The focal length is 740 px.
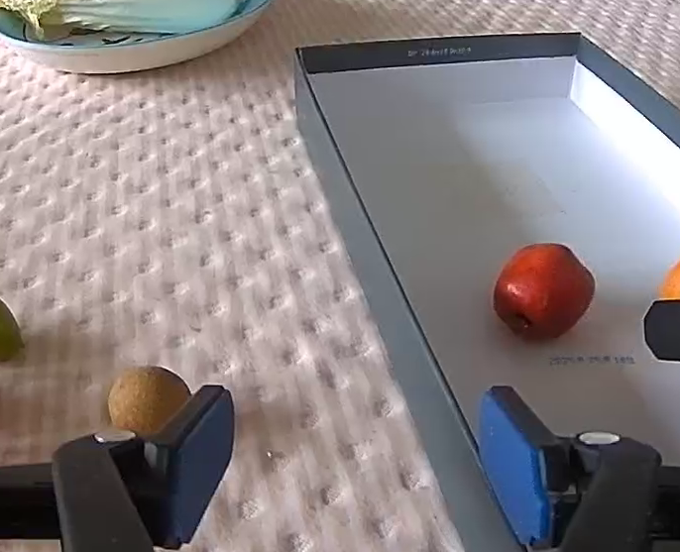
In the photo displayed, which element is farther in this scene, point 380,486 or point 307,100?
point 307,100

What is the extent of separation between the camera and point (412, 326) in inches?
8.75

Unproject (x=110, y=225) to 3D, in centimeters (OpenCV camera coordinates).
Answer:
(-10.3, -2.2, 32.0)

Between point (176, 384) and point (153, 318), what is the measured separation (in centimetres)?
5.5

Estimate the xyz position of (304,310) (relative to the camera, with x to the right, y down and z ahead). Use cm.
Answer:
(-1.3, 1.3, 28.2)

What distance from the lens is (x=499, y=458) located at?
0.405ft

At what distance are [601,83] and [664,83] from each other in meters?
0.108

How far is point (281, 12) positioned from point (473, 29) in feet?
0.476

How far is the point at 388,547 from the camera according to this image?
0.665 ft

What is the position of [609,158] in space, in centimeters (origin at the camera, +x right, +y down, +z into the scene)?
(14.3, -6.1, 37.0)

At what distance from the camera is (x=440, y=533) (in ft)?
0.679

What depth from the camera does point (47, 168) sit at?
0.358 meters

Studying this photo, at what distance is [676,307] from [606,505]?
144mm

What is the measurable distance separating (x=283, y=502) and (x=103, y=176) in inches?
8.12

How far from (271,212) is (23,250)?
0.113m

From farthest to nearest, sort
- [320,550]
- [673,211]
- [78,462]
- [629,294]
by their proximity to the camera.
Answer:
[673,211]
[629,294]
[320,550]
[78,462]

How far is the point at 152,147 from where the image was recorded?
14.79 inches

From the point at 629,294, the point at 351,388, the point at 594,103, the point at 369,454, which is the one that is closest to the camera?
the point at 369,454

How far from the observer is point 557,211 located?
33.0cm

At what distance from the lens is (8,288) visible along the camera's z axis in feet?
0.933

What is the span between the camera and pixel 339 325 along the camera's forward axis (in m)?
0.275

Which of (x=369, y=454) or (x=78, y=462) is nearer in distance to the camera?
(x=78, y=462)

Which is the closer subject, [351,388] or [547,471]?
[547,471]
